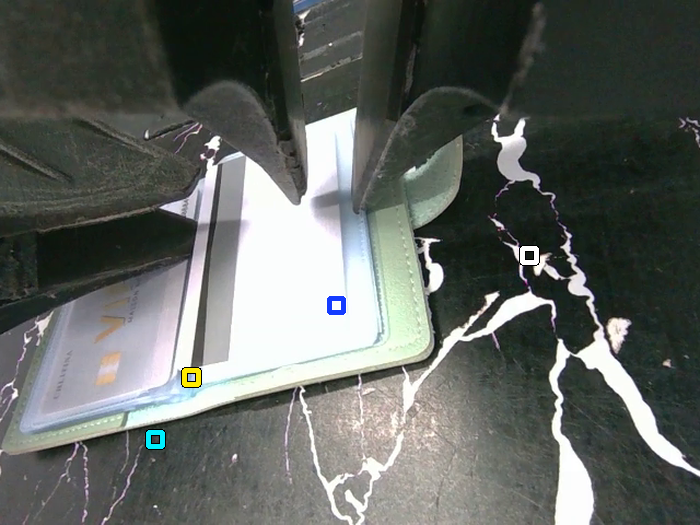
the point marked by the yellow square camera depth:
14 centimeters.
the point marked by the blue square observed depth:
13 centimeters.
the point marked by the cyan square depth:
14 centimeters.
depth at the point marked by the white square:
12 centimeters.
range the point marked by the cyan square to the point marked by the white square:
12 centimeters.
